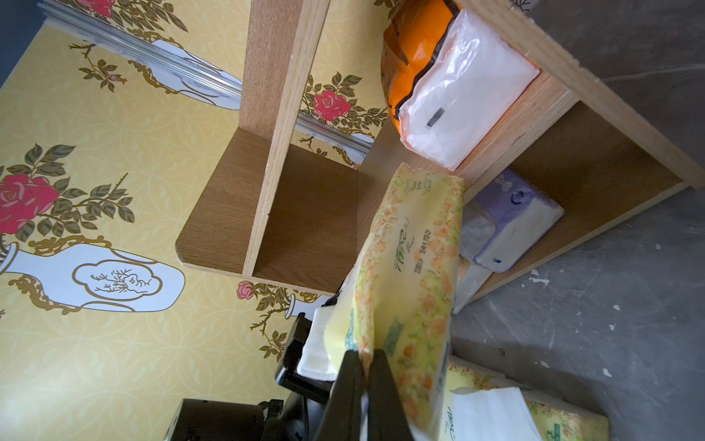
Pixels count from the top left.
1. Need depth of the surface at [119, 355] from the camera.
55.6 centimetres
2. Kindly provide the distance between the surface at [531, 398] and the surface at [119, 355].
78.3 centimetres
3. please estimate depth for the surface at [188, 423]
17.2 centimetres
4. Do you think the surface at [531, 398] or the surface at [214, 422] is closer to the camera?
the surface at [214, 422]
